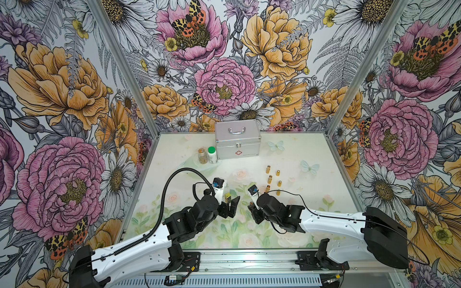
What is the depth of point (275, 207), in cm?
63.0
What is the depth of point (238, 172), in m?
1.043
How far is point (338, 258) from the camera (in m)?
0.612
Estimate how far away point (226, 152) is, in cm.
105.6
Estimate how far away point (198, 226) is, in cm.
57.1
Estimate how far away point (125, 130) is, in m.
0.944
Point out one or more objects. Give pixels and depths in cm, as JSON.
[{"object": "white bottle green cap", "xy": [212, 150], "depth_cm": 101.7}, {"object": "clear jar brown contents", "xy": [203, 157], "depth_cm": 105.5}]
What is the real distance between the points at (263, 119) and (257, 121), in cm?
4.3
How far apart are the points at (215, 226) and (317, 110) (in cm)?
91.0
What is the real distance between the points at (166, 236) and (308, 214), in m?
0.427
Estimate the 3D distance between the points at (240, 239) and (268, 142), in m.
0.606
